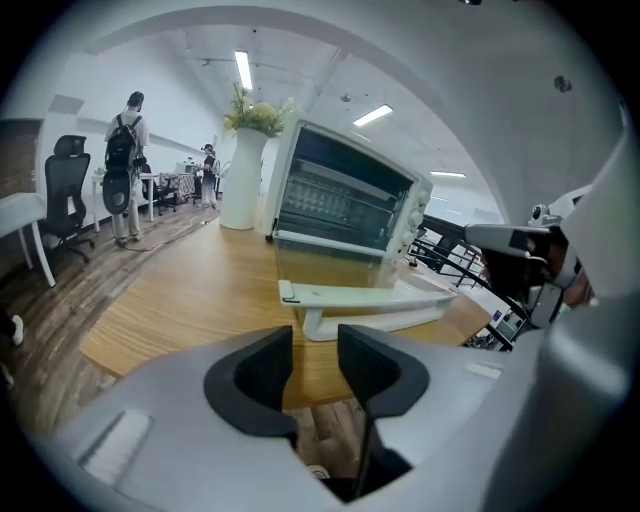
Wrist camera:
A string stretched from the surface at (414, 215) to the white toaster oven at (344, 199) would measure 21cm.
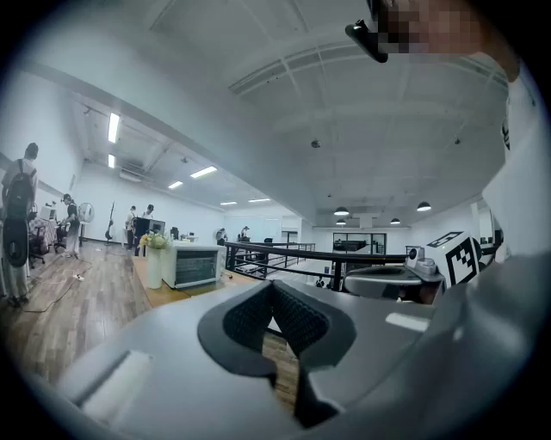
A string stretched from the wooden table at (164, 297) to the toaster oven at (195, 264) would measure 27cm.
